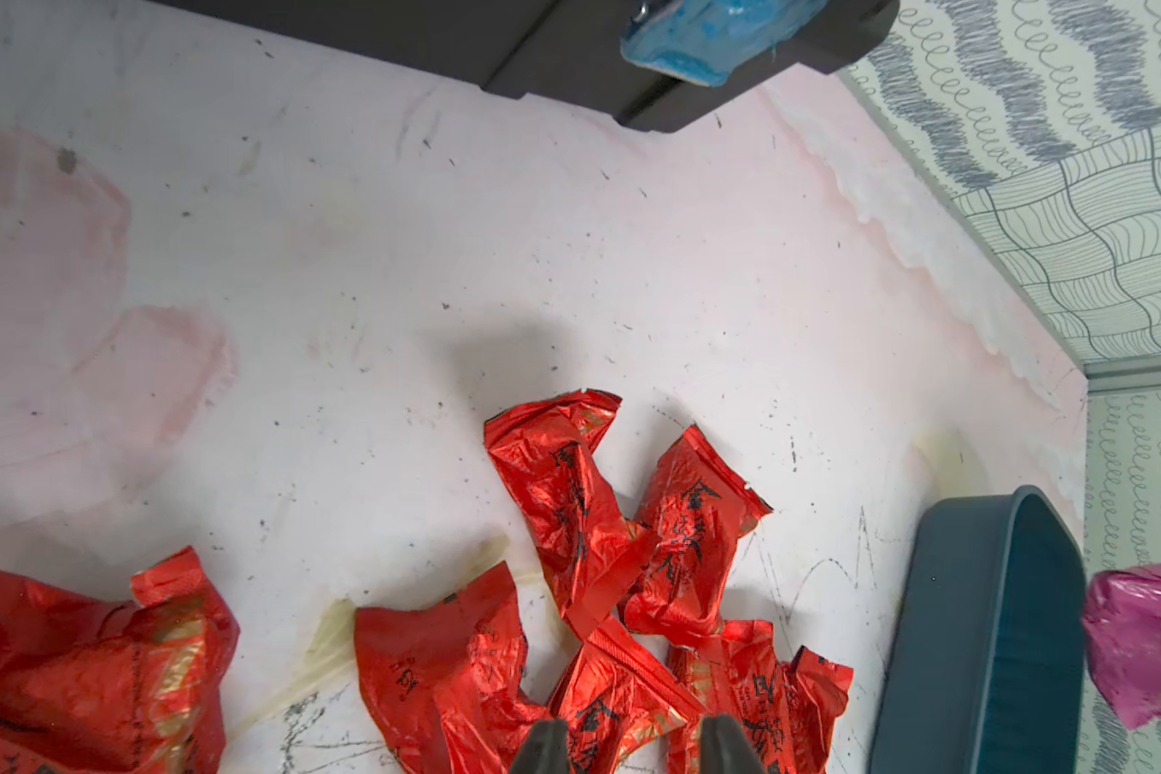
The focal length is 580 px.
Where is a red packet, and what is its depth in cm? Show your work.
Position in the image: (596, 547)
Edge pixels: (543, 401), (627, 591)
Size in pixels = √((627 − 543)² + (591 − 401)²) = 208 px
Real size ≈ 8.2 cm
Depth = focal length × real size / size in pixels = 580 × 8.2 / 208 = 22.9 cm
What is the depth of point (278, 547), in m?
0.183
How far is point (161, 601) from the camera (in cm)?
14.4
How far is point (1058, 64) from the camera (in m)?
0.399
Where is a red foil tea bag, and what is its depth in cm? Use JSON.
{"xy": [442, 660], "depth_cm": 18.0}
